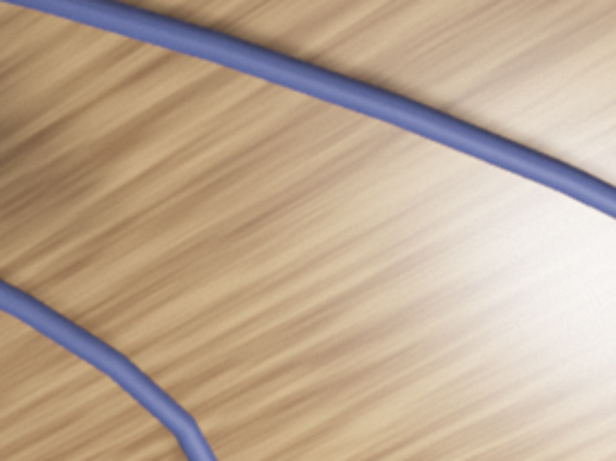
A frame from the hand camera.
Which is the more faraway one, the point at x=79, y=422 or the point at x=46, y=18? The point at x=79, y=422.
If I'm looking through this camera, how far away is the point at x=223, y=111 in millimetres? 206 mm.
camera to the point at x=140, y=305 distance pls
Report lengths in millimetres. 220 mm.
